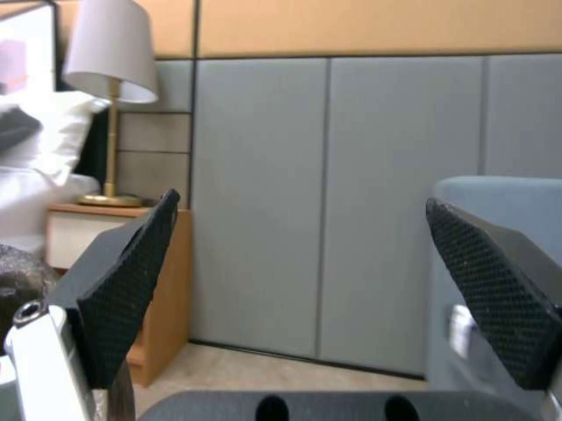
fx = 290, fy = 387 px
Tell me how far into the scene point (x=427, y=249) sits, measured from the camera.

103.0 centimetres or so.

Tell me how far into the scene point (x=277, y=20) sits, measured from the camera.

111.0 centimetres or so.

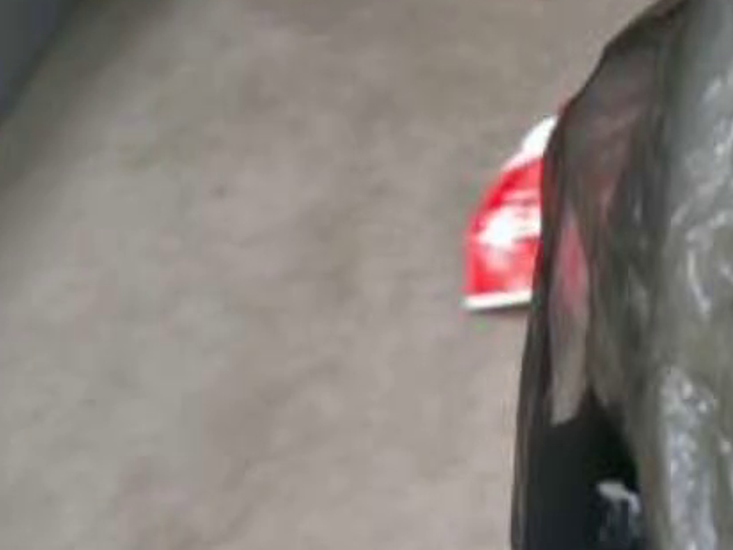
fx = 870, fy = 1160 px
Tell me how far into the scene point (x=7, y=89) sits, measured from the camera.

87.4 centimetres or so.

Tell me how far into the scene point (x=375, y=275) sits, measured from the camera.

66.8 centimetres or so.

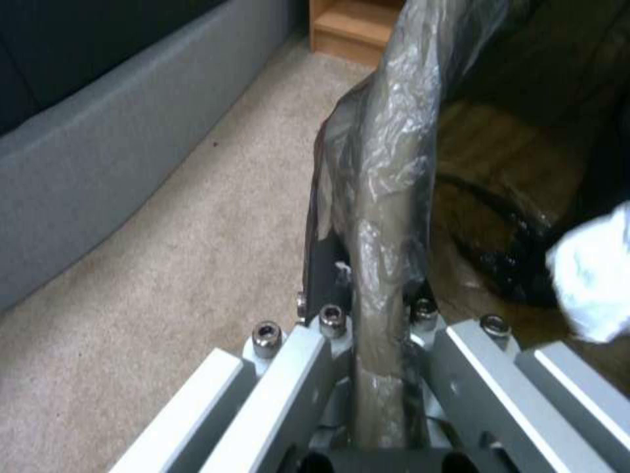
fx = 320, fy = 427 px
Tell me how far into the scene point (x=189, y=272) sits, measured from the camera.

53.8 centimetres or so.

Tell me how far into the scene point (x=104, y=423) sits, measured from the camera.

41.0 centimetres or so.

